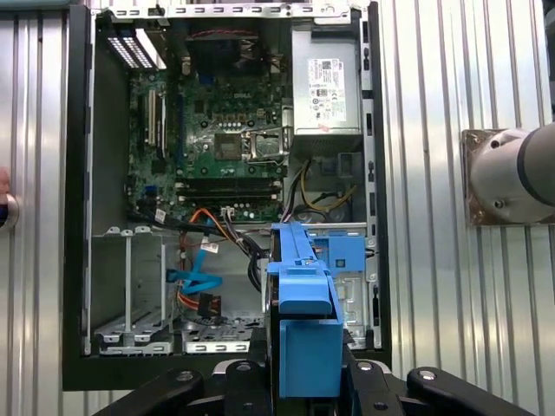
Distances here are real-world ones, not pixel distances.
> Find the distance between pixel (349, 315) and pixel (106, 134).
0.373 meters or so.
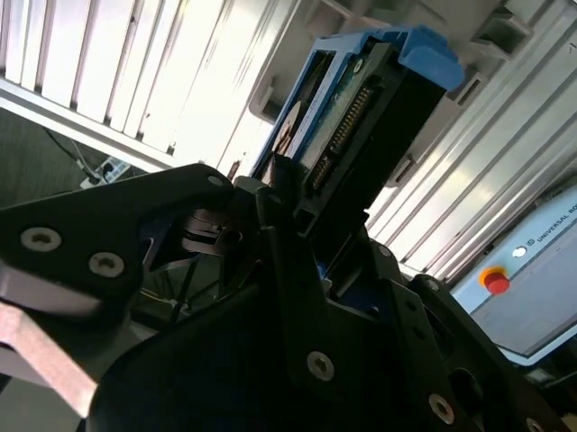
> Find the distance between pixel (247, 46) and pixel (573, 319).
0.606 meters or so.
